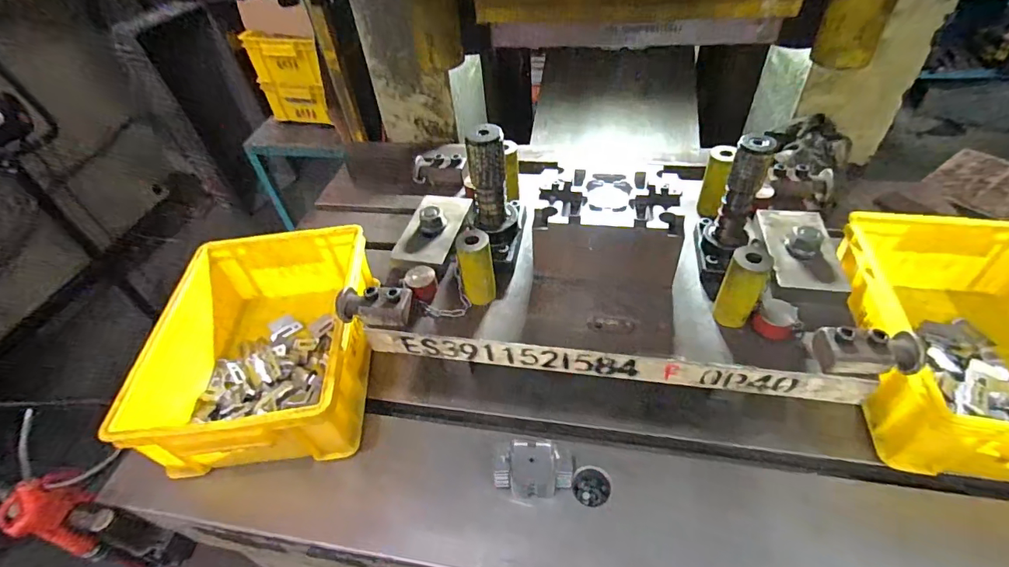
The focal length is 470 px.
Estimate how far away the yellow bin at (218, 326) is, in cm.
67.1
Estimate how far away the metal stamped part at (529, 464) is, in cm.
56.1
